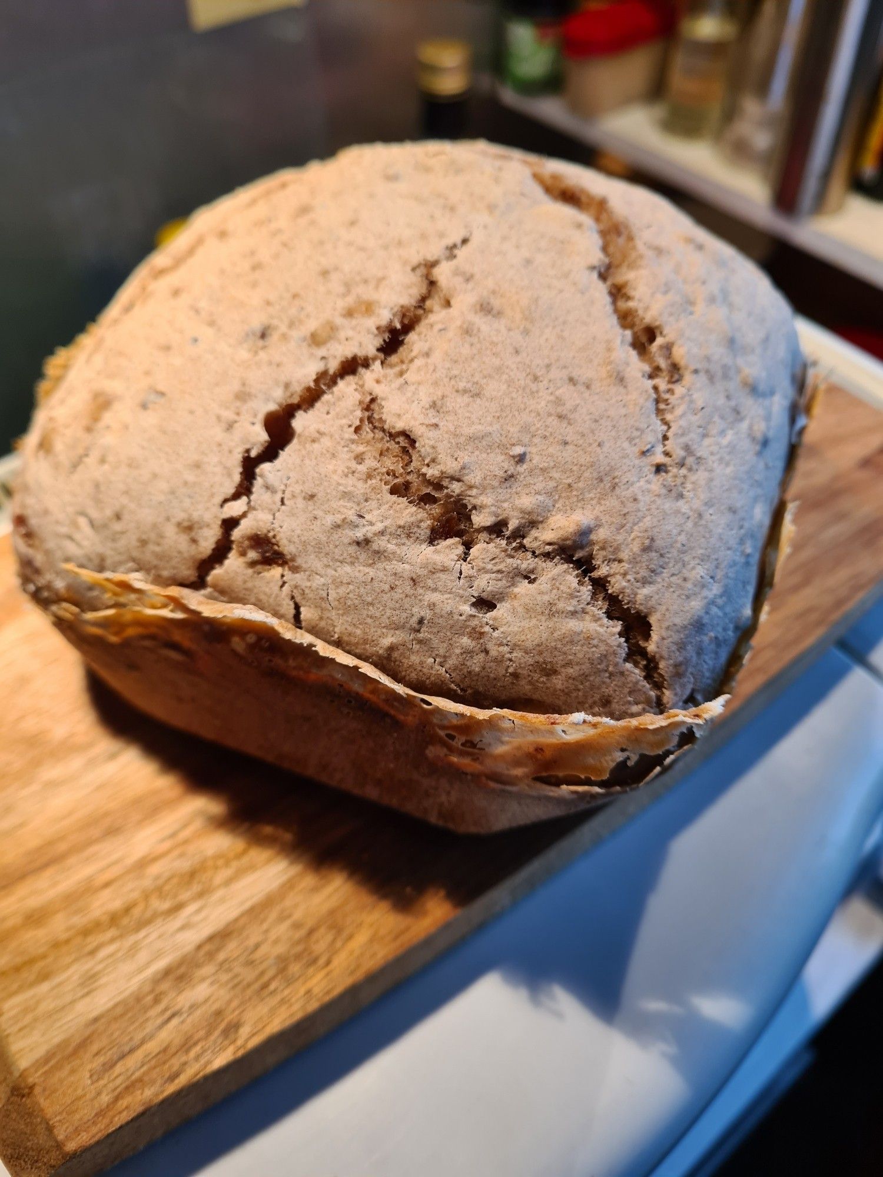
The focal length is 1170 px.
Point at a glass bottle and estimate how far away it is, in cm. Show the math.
Position in the image: (444, 87)
Opposite edges: (444, 36), (444, 138)
Size in pixels = 138 − 36 = 102 px
Actual size ≈ 5.5 cm
Distance = focal length × actual size / size in pixels = 1170 × 5.5 / 102 = 63.1 cm
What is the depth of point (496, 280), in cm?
31.1
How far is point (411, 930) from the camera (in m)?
0.333
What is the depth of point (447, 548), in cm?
29.2
